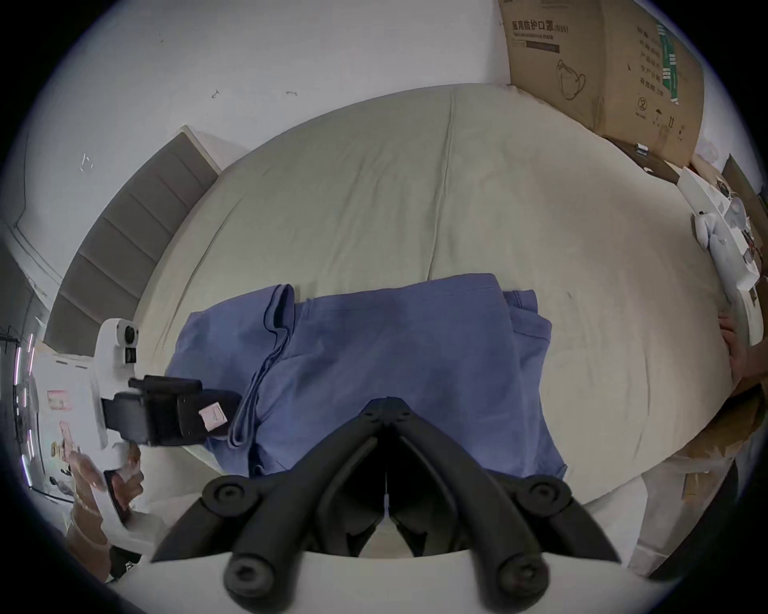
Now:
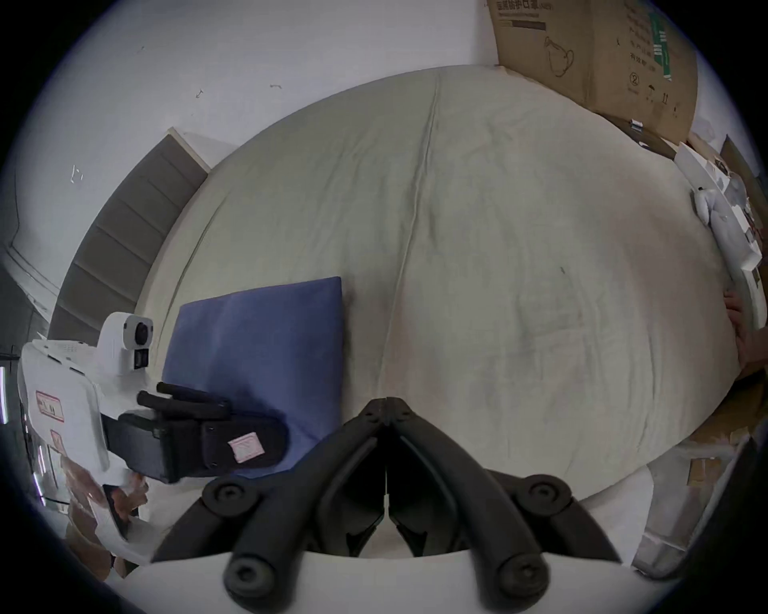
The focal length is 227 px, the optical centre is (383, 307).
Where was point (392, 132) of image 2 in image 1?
[410, 151]
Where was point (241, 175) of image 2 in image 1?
[255, 180]
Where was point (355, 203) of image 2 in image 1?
[375, 220]
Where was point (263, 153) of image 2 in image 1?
[278, 159]
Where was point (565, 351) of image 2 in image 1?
[568, 370]
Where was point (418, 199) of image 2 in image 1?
[437, 221]
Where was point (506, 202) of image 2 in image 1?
[519, 229]
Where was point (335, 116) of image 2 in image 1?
[352, 128]
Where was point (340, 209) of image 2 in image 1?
[360, 225]
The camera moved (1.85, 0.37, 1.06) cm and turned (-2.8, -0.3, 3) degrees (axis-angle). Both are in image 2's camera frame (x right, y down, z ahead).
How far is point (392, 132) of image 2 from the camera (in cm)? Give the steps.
Match in image 1: (410, 151)
Lens distortion: too large to triangulate
Estimated depth ≈ 30.0 cm
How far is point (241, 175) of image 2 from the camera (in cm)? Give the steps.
Match in image 1: (255, 180)
Lens distortion: too large to triangulate
Estimated depth ≈ 47.3 cm
